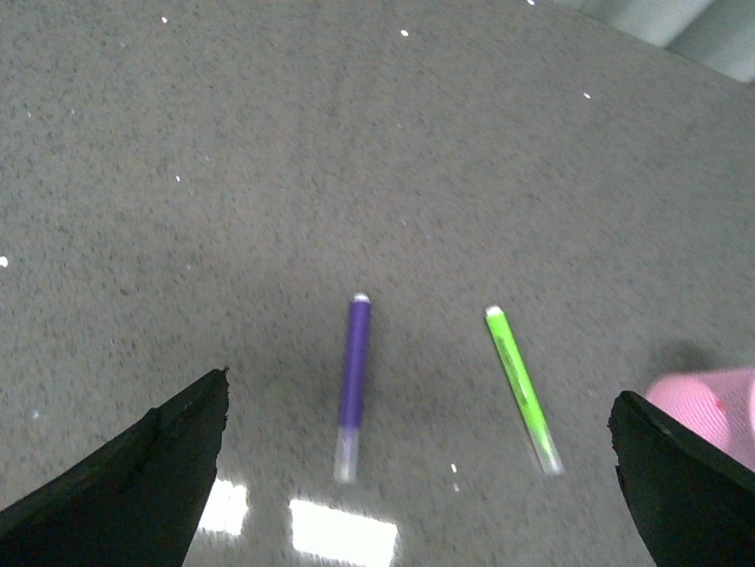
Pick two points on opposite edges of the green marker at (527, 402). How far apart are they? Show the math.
Physical span ≈ 13.5 cm
Endpoints: (491, 306), (555, 473)
Span in the image = sqrt((555 - 491)^2 + (473 - 306)^2) = 179 px
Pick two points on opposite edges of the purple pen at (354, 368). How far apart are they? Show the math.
Physical span ≈ 13.3 cm
Endpoints: (344, 482), (362, 294)
Span in the image = sqrt((362 - 344)^2 + (482 - 294)^2) = 189 px
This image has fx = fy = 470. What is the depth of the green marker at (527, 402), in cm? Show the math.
Depth = focal length * physical span / span in the image = 470 * 13.5 / 179 = 35.4 cm
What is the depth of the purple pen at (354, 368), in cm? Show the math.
Depth = focal length * physical span / span in the image = 470 * 13.3 / 189 = 33.1 cm
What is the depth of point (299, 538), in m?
0.303
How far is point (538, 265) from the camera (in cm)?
40.8
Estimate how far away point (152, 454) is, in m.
0.076
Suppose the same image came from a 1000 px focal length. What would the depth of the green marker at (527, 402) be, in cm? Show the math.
Depth = focal length * physical span / span in the image = 1000 * 13.5 / 179 = 75.4 cm
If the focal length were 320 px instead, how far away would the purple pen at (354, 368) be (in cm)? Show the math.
Depth = focal length * physical span / span in the image = 320 * 13.3 / 189 = 22.5 cm
